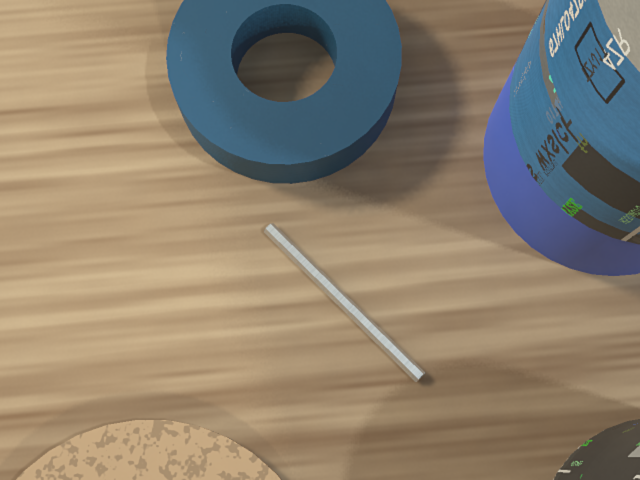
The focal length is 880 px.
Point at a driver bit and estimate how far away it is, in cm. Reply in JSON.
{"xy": [344, 302], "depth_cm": 26.2}
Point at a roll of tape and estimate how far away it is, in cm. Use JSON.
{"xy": [292, 127], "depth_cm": 25.9}
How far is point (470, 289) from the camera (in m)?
0.267
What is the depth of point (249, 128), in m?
0.259
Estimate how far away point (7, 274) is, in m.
0.268
